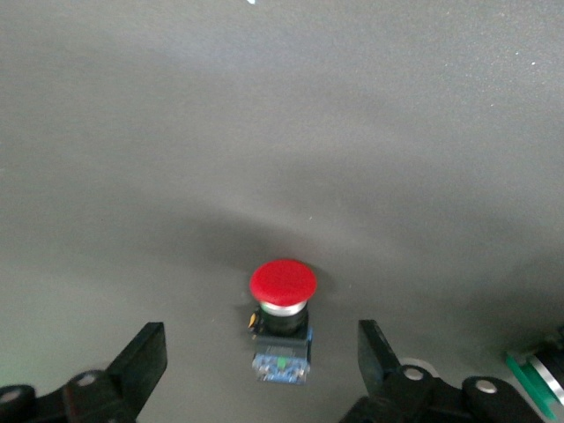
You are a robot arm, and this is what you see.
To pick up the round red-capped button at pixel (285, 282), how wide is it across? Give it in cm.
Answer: Approx. 4 cm.
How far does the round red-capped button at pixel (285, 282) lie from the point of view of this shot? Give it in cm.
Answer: Approx. 20 cm.
